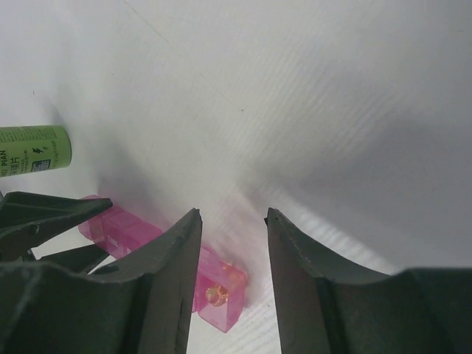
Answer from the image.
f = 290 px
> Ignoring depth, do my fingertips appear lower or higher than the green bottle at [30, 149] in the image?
Lower
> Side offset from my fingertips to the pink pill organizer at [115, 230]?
Left: 10.3 cm
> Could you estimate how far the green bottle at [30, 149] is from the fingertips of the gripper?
Roughly 25.4 cm
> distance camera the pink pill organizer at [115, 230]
Roughly 24.7 cm
